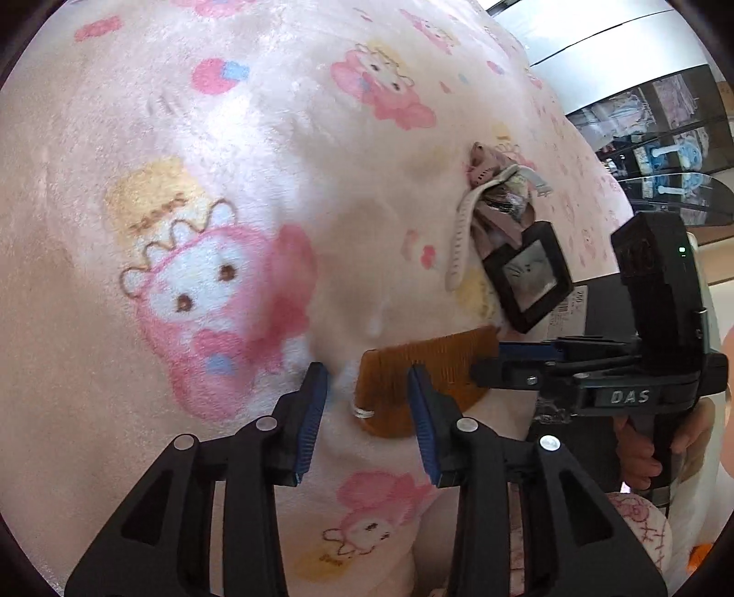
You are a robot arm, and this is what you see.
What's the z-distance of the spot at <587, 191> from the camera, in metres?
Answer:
around 0.614 metres
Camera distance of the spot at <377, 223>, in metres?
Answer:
around 0.133 metres
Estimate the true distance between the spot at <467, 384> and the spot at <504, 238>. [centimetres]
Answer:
around 10.8 centimetres
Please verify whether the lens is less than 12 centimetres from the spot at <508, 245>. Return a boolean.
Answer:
false
